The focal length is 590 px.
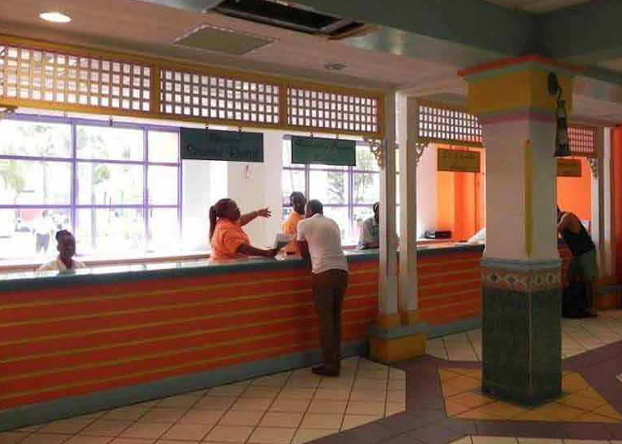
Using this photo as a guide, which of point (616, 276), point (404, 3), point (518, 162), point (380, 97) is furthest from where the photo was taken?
point (616, 276)

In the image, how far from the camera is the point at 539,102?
4.22 meters

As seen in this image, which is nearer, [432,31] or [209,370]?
[432,31]

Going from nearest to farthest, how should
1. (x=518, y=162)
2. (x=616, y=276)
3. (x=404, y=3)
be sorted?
(x=404, y=3) < (x=518, y=162) < (x=616, y=276)

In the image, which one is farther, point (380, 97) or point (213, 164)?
point (213, 164)

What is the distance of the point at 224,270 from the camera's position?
489 centimetres

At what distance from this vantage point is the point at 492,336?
14.7ft

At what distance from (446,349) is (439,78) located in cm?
267

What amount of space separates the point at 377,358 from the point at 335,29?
3.26 meters

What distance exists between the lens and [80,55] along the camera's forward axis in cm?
404

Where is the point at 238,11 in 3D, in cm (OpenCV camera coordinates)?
(-38, -108, 305)

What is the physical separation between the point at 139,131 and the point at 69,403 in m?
5.65

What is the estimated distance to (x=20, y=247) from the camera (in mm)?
8098

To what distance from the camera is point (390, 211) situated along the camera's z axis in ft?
18.5

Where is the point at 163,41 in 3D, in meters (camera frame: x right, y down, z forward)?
(-1.03, -1.27, 4.16)

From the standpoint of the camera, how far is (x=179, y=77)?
14.7 feet

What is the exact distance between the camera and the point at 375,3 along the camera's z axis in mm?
3264

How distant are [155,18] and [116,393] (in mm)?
2638

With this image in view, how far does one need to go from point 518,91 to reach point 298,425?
279cm

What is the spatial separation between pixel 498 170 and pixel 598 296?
15.1 ft

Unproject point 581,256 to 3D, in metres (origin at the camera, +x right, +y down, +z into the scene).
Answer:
(3.43, 0.44, 7.51)

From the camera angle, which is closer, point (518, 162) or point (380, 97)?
point (518, 162)

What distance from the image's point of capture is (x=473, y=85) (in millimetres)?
4557
